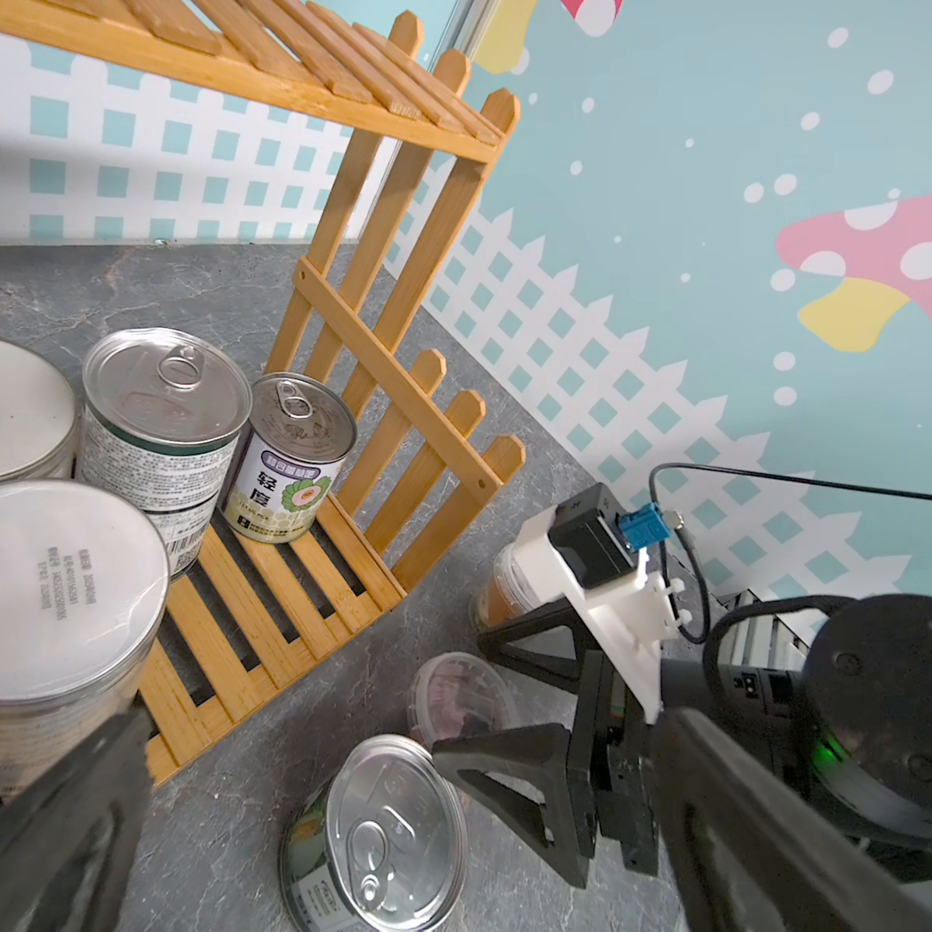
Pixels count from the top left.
end effector lateral offset to the white lids at (28, 589) ... 127 millimetres to the left
the white lids at (28, 589) forward offset from the fingertips along the gripper's axis ... 80 millimetres
